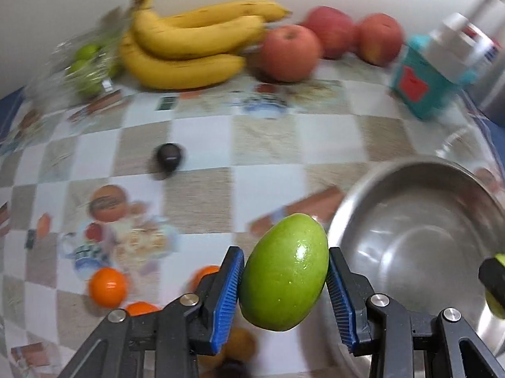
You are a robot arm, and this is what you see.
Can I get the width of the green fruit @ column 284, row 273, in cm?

~3.4 centimeters

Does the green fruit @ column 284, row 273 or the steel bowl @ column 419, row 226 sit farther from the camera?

The steel bowl

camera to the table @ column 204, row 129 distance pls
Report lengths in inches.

~9.6 inches

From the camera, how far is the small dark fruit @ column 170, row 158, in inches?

~8.1 inches

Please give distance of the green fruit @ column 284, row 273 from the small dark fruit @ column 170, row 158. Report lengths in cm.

~16.4 centimeters

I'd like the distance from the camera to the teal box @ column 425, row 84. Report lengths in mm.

~240 millimeters

